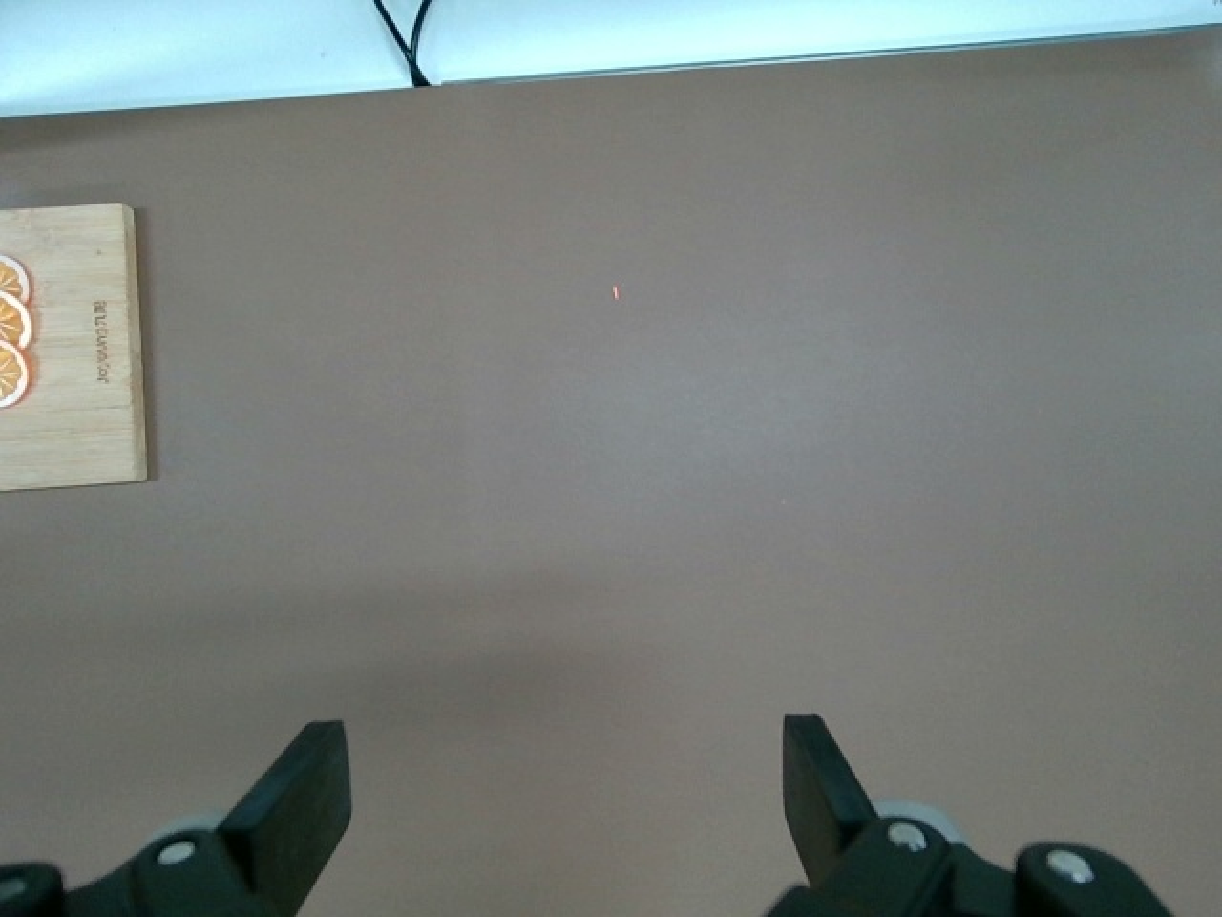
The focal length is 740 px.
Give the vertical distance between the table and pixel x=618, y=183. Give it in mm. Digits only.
0
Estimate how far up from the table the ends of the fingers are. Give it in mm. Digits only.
467
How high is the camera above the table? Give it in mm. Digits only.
632
